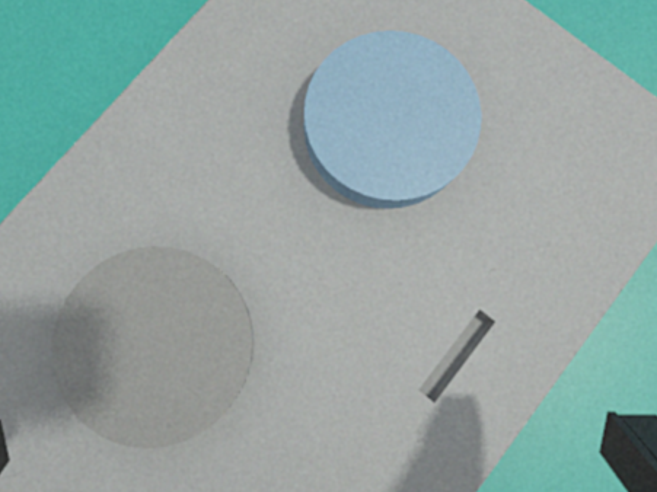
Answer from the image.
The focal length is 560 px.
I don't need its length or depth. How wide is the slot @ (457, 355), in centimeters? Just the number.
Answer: 0.5
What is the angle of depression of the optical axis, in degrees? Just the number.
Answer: 82
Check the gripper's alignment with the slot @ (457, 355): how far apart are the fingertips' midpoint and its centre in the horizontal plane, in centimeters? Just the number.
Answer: 4.0
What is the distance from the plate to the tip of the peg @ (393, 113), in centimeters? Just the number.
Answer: 1.1
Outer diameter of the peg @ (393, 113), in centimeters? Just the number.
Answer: 4.4
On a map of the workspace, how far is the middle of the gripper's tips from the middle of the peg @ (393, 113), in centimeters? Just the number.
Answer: 7.3
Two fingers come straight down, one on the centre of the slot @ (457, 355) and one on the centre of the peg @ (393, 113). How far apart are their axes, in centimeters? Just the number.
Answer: 6.1
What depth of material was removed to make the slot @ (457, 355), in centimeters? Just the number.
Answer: 0.5
